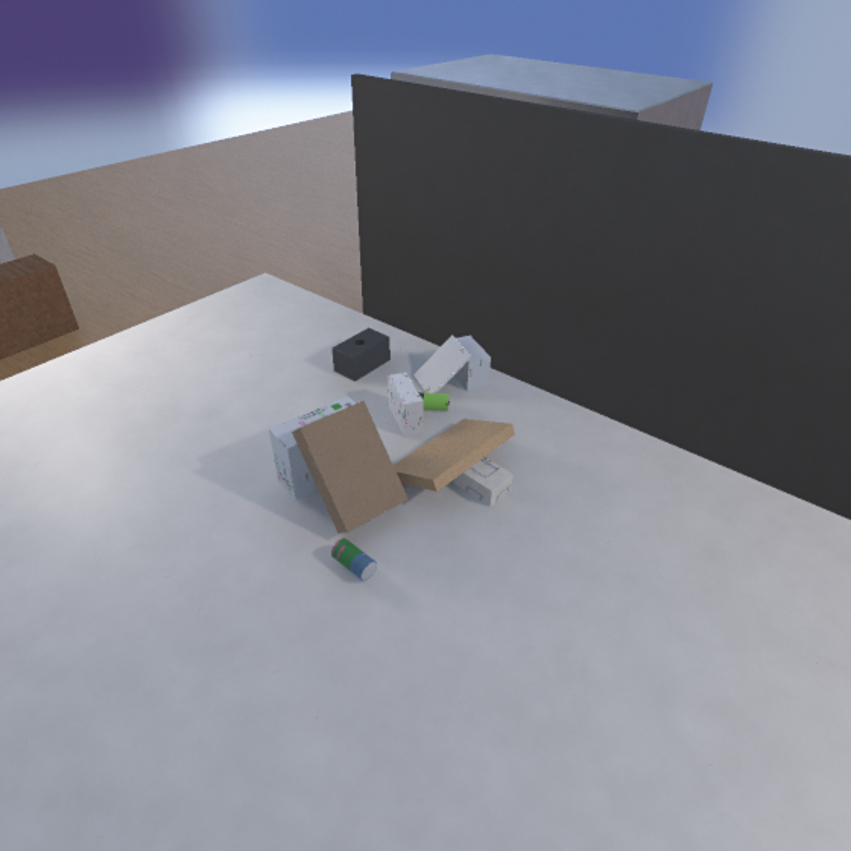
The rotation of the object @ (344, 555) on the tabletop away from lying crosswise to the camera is 42°.
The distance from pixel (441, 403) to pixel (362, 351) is 16.5 cm.
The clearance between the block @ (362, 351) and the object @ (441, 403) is 11.5 cm.
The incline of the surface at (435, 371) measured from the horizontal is 42°.
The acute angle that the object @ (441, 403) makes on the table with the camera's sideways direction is 5°.
